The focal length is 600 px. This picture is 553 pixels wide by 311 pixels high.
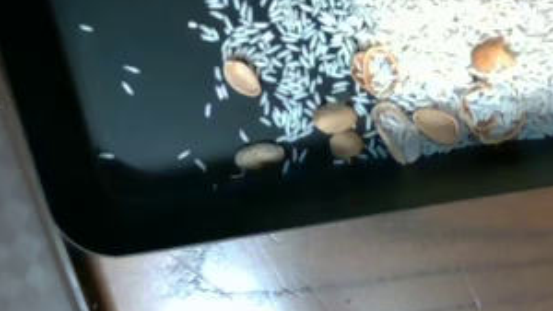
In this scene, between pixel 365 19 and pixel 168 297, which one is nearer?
pixel 365 19

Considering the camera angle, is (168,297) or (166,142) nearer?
(166,142)

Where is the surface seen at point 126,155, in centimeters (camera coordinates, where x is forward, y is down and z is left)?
(26.4, 0.0, 6.8)

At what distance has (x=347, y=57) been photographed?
251 mm

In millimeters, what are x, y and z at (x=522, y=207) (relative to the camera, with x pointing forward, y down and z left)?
(271, 23, -108)

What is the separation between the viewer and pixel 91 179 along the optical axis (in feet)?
0.861

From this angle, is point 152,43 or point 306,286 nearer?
point 152,43

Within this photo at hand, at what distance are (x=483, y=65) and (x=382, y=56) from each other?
1.58 inches

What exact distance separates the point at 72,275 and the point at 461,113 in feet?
0.615

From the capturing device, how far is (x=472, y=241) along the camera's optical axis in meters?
0.276

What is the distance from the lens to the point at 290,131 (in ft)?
0.853

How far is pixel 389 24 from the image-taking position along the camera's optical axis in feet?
0.811

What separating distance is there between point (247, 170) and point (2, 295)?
14.1 cm

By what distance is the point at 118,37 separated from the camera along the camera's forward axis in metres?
0.252

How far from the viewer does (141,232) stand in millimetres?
252

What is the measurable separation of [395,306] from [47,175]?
170 mm

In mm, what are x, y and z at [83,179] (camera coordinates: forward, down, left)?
(260, 11, 86)

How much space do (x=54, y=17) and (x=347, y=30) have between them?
0.122 m

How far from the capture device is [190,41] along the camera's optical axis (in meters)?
0.251

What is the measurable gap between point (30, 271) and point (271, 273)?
11.8 cm

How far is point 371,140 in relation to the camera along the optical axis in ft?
0.857
